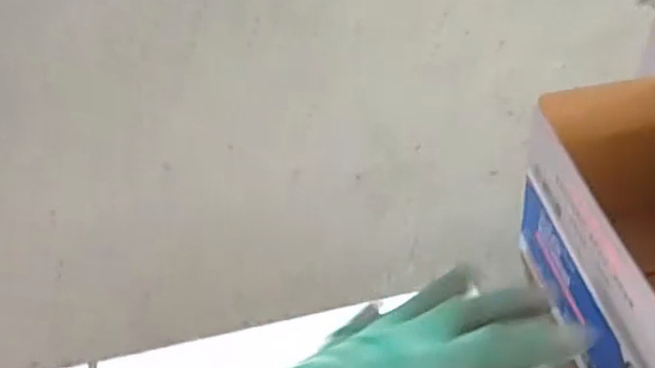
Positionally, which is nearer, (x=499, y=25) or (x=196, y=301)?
(x=196, y=301)

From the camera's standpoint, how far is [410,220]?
1.17 meters

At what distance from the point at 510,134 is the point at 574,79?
19.1cm

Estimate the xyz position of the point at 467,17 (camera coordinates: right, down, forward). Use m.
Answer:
(0.289, -0.339, 1.520)

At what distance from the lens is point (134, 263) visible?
113.7 centimetres

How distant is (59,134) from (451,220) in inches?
28.15

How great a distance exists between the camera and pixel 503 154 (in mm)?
1244

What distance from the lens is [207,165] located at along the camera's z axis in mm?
1312

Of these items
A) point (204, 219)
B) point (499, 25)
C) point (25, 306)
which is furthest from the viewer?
point (499, 25)

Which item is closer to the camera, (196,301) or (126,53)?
(196,301)

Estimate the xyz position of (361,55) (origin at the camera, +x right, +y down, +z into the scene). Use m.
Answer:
(0.072, -0.243, 1.467)

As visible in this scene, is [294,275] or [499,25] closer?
[294,275]

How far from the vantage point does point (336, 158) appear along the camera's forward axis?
1277 mm

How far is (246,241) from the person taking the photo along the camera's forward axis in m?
1.17

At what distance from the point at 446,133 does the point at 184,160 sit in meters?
0.45

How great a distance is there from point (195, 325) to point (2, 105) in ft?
2.12

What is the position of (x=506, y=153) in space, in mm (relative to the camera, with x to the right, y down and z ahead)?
(307, -55, 1246)

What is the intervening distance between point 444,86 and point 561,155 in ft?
1.83

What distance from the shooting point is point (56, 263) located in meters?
1.13

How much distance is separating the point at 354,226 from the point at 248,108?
1.215ft

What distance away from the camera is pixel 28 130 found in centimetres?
142.9

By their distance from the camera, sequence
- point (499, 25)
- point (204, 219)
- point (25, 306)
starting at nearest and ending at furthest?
point (25, 306)
point (204, 219)
point (499, 25)

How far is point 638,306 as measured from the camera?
2.334ft
